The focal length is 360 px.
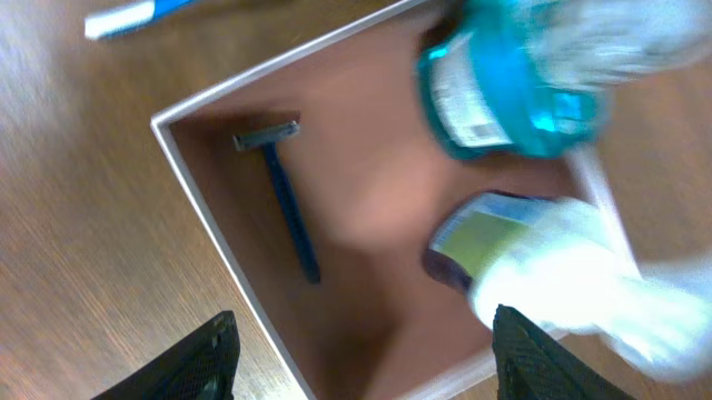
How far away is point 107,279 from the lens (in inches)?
10.02

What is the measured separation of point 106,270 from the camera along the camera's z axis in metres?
0.25

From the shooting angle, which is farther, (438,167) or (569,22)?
(438,167)

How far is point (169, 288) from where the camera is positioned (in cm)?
26.0

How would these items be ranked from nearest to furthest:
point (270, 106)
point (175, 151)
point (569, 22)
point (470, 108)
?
point (569, 22), point (175, 151), point (470, 108), point (270, 106)

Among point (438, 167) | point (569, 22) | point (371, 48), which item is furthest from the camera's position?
point (438, 167)

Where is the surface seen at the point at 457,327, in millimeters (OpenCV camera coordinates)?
(70, 86, 241)

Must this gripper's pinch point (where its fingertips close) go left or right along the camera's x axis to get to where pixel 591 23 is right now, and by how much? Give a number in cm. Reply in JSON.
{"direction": "right", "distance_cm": 6.8}

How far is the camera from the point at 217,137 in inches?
9.91

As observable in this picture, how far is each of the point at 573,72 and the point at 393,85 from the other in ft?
0.52

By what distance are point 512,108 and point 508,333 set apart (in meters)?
0.10

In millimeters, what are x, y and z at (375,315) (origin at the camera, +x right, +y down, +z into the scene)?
(17, 90, 278)

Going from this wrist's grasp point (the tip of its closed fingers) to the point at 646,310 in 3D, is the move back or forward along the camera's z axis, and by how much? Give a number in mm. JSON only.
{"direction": "forward", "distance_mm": 31}

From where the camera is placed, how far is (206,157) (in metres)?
0.23

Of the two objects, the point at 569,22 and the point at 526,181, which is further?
the point at 526,181

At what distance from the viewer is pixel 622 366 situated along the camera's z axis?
0.31m

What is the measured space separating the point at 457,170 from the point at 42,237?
0.984ft

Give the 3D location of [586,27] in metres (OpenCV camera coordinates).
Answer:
(0.068, -0.050, 0.103)

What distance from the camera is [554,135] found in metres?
0.14

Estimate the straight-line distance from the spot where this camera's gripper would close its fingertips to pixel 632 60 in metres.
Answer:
0.11

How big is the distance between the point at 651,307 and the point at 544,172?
116mm

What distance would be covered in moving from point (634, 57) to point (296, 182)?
205 millimetres

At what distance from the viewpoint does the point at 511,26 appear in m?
0.14

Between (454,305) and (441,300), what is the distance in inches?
0.46

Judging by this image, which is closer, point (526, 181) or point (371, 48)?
point (371, 48)

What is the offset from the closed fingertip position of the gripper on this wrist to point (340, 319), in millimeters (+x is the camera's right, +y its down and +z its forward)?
(-9, 57, 181)

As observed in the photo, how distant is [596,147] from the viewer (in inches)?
11.33
